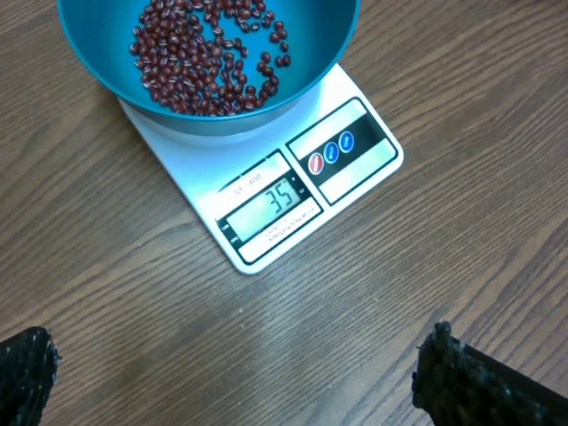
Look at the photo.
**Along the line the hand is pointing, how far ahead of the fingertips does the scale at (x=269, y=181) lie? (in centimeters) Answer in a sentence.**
The forward offset of the scale at (x=269, y=181) from the gripper's fingertips along the gripper's axis is 18.4 cm.

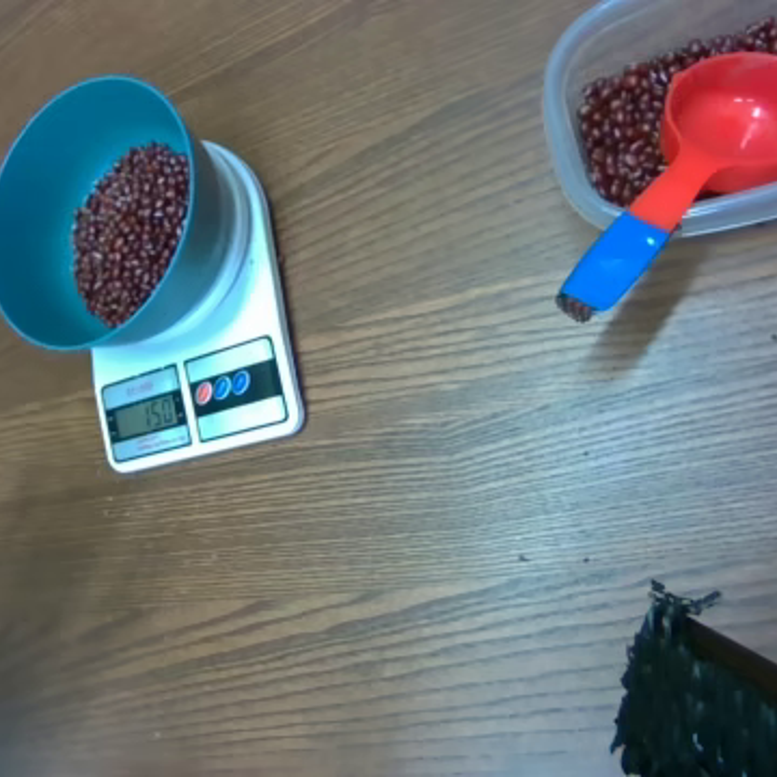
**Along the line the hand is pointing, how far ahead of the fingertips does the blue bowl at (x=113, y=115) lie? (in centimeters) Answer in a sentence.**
The forward offset of the blue bowl at (x=113, y=115) from the gripper's fingertips along the gripper's axis is 40.7 cm.

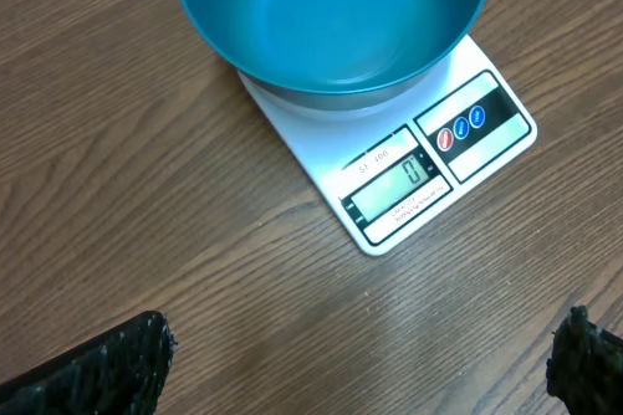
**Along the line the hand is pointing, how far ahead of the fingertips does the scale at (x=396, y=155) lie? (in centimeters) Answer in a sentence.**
The forward offset of the scale at (x=396, y=155) from the gripper's fingertips along the gripper's axis is 18.5 cm.

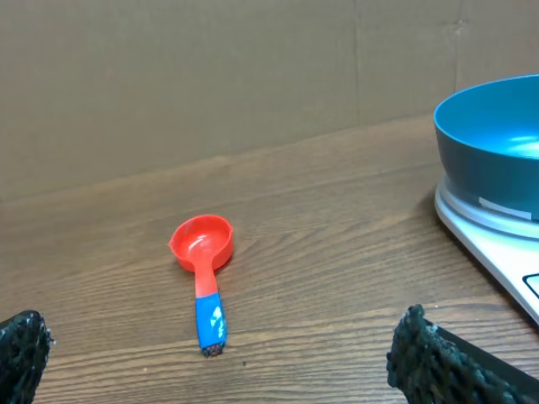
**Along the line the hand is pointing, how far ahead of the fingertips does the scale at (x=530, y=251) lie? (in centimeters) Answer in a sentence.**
The forward offset of the scale at (x=530, y=251) from the gripper's fingertips along the gripper's axis is 15.5 cm.

